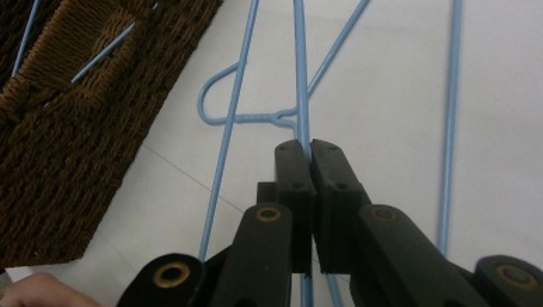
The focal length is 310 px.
In this picture, how far from the camera is the surface at (126, 233)? In inches, please. Round it. Approximately 11 inches
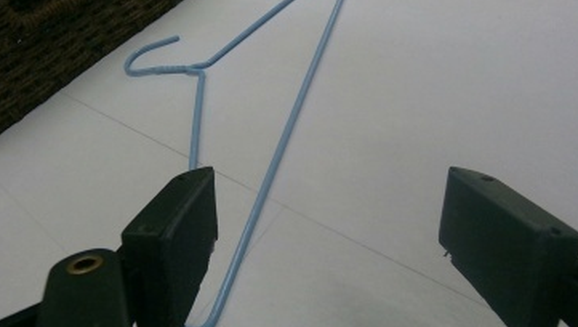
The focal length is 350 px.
In this picture, how far from the camera is the surface at (575, 8)? In inches, please. Round it. Approximately 9 inches
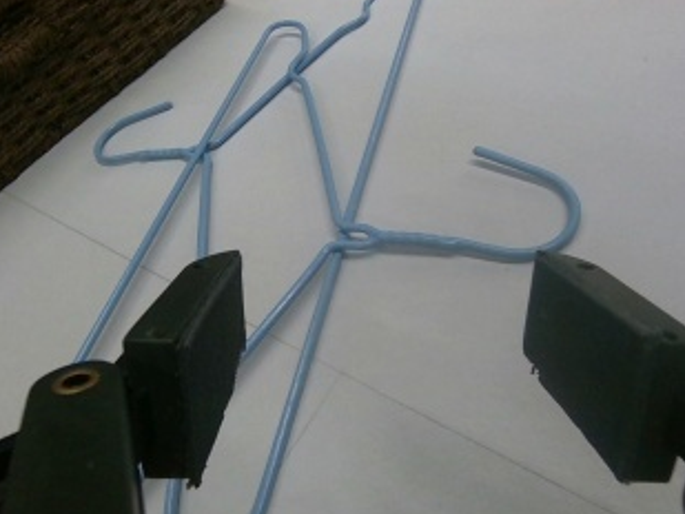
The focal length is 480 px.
In this picture, how far from the camera is the surface at (435, 437)? In inches, please. Round it. Approximately 6 inches
